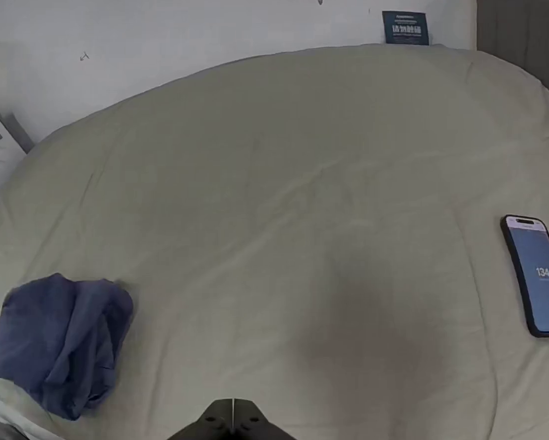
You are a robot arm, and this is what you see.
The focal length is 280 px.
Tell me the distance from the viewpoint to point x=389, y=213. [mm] around 318 mm
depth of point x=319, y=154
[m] around 0.417 m
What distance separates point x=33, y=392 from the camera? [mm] around 183 mm
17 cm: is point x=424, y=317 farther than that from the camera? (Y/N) Y
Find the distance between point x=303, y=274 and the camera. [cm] around 28.4 cm
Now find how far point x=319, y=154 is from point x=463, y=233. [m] around 0.226 m
